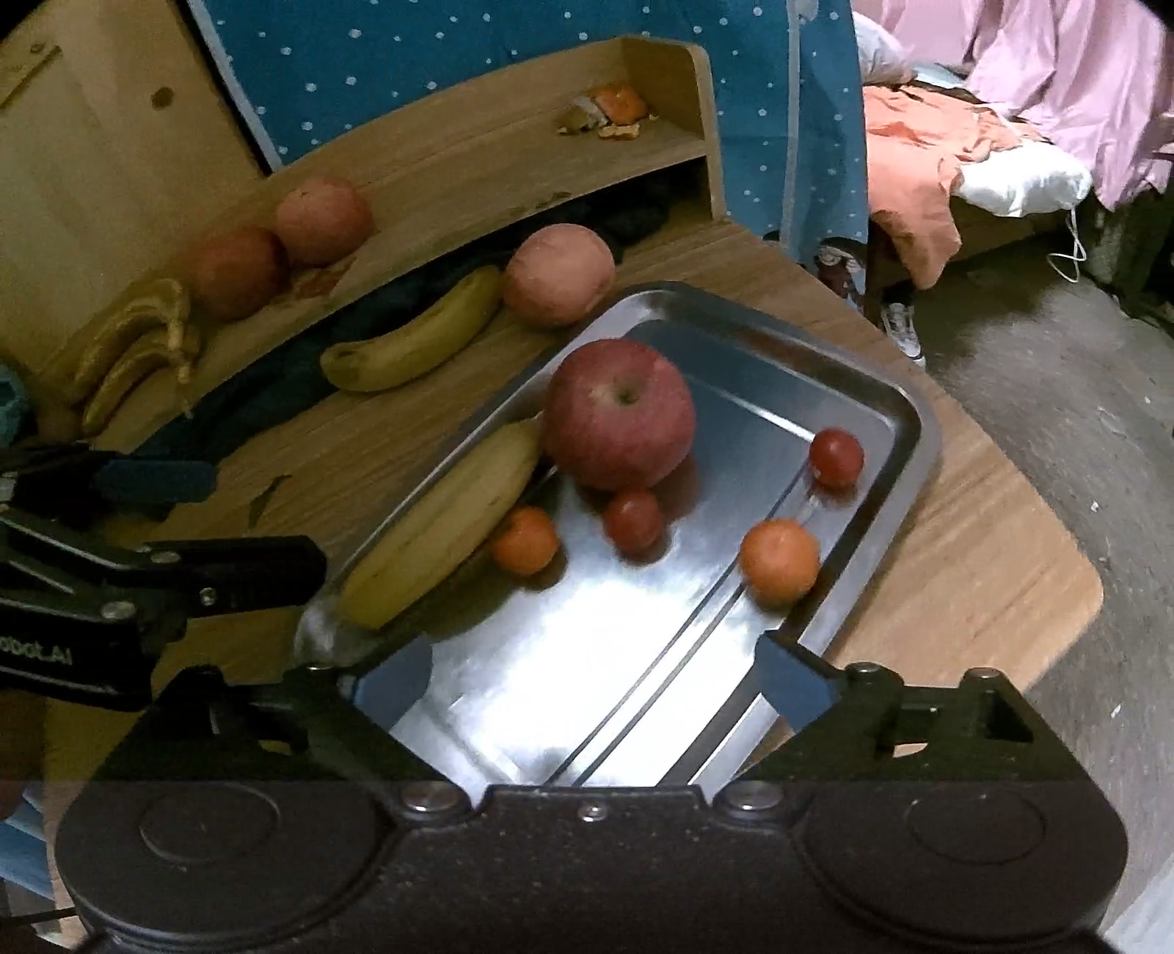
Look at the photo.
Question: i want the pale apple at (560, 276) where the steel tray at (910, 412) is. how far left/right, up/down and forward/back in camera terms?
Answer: right 17.0 cm, down 8.0 cm and back 5.3 cm

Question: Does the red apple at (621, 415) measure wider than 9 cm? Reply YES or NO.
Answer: NO

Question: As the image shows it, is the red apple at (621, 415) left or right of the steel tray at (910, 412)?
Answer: left

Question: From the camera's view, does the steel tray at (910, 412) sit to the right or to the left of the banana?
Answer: right

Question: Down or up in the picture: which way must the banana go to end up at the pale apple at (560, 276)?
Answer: up

